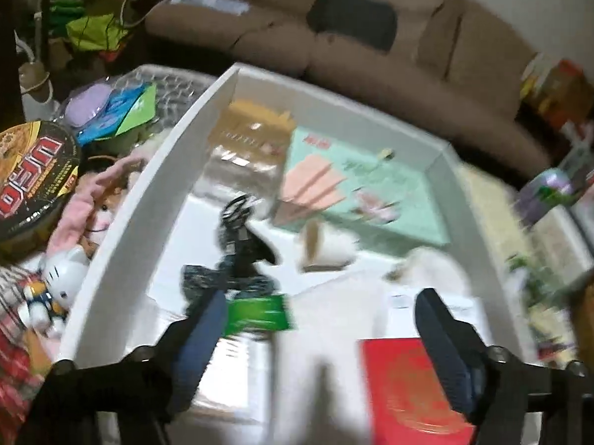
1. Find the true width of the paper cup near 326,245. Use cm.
6.2 centimetres
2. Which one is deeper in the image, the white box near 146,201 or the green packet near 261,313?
the green packet
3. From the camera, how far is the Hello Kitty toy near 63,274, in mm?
137 millimetres
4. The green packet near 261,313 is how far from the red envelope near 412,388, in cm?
12.1 centimetres
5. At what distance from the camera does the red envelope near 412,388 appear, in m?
0.180 metres
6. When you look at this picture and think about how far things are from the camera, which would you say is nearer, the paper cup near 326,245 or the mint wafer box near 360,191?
the paper cup
